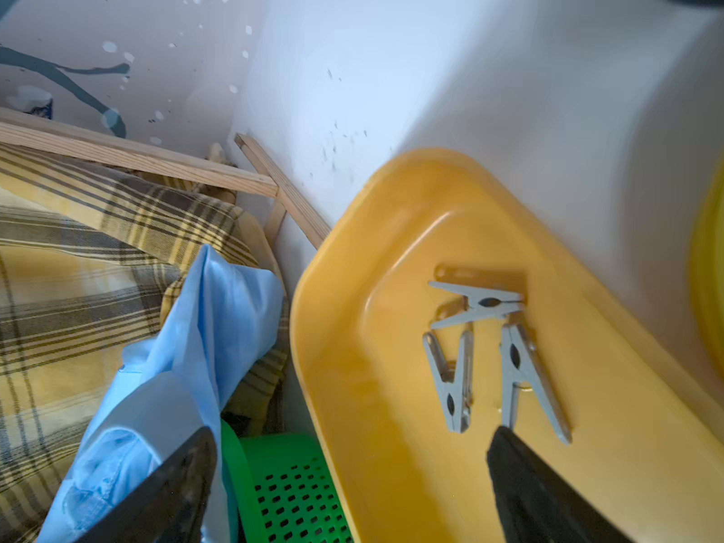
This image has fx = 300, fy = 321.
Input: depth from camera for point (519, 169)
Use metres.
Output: Close to 0.176 m.
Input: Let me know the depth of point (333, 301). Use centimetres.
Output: 22.3 cm or so.
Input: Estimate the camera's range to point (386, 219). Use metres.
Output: Maybe 0.193 m.
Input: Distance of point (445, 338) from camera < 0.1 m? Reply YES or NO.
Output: NO.
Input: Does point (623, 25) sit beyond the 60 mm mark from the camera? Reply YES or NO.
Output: YES.
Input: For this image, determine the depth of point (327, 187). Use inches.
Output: 11.6 in from the camera.
